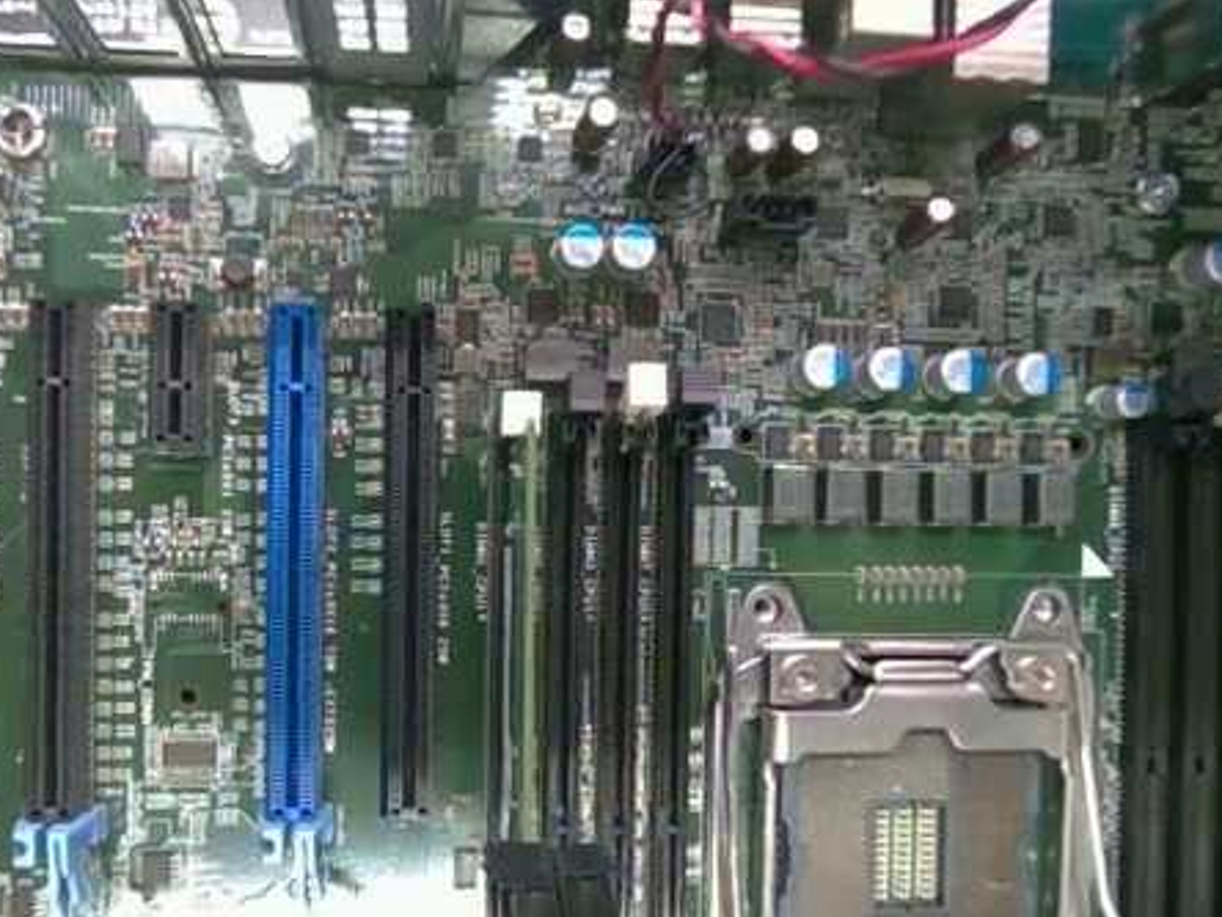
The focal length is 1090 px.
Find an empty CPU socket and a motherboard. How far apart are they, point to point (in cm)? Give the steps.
Empty CPU socket: pixel (909, 830), depth ≈ 20.6 cm
Motherboard: pixel (317, 554), depth ≈ 19.6 cm
Gap across the image ≈ 12.3 cm
Depth gap = 20.6 - 19.6 = 1.0 cm
Straight-line distance = √(gap across the image² + depth gap²) = √(12.3² + 1.0²) = 12.3 cm
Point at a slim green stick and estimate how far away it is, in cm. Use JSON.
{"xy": [527, 607], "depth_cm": 20.0}
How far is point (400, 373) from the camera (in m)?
0.19
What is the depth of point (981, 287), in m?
0.21
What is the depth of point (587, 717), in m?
0.20
